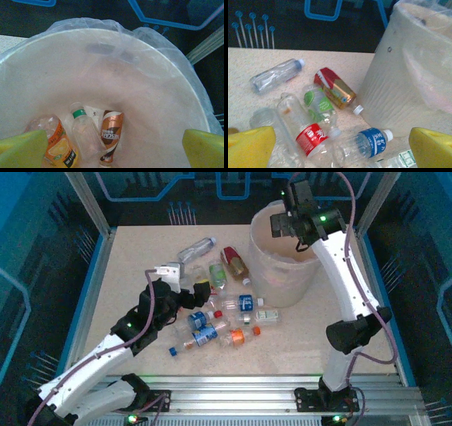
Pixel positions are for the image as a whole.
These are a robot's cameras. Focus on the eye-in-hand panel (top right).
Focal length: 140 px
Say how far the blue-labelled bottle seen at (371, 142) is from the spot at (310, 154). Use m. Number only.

0.138

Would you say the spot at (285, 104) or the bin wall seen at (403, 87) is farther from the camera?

spot at (285, 104)

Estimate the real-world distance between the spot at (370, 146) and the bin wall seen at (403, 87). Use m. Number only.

0.153

